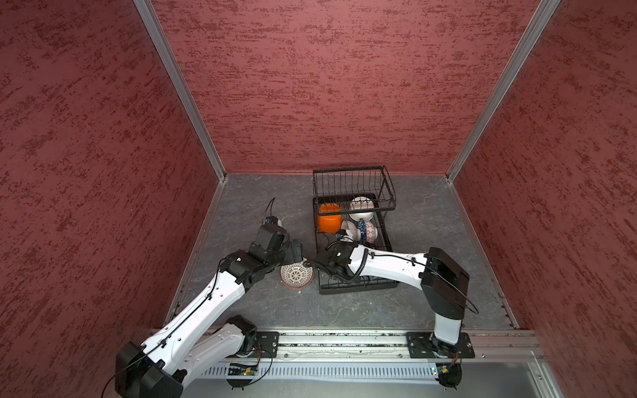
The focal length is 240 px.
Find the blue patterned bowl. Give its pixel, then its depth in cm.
(368, 231), 89.3 cm
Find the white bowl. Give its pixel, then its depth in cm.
(367, 216), 101.1 cm
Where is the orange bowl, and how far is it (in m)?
(330, 223), 0.972 m
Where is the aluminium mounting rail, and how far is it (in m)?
(296, 344), 0.764 m
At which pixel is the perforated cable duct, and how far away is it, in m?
(213, 370), 0.712 m
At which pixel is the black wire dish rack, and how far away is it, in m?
(347, 203), 1.090 m
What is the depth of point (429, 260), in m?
0.501
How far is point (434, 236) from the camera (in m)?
1.014
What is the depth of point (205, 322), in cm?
45.5
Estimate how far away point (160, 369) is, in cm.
38.0
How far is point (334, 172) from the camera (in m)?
0.895
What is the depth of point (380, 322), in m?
0.800
